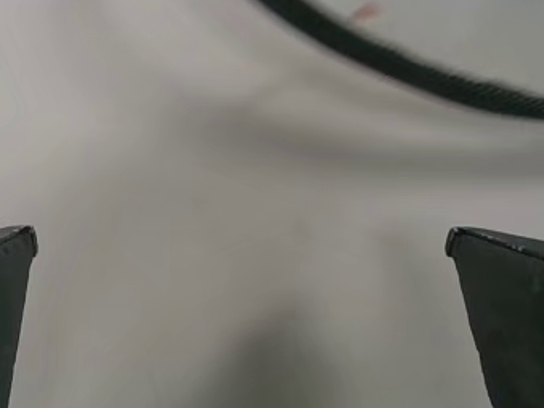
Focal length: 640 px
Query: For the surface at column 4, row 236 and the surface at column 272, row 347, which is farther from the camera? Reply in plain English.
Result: The surface at column 272, row 347 is more distant.
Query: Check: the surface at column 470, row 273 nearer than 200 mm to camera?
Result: Yes.
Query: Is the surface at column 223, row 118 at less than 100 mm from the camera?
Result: No.
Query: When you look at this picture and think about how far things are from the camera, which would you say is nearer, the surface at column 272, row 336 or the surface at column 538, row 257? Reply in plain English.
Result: It's the surface at column 538, row 257.
